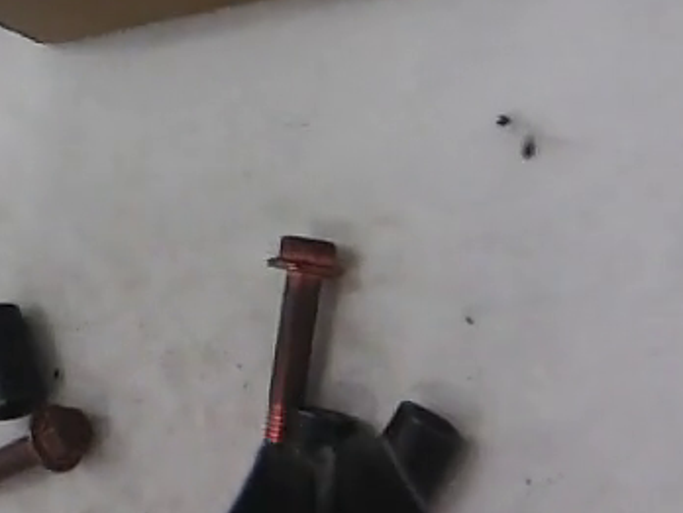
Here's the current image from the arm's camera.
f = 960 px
distance from camera to the lone sleeve located at (x=4, y=360): 27.1 cm
camera-to-spot at (x=297, y=456) distance: 11.2 cm
range to the spot at (x=228, y=111): 26.9 cm
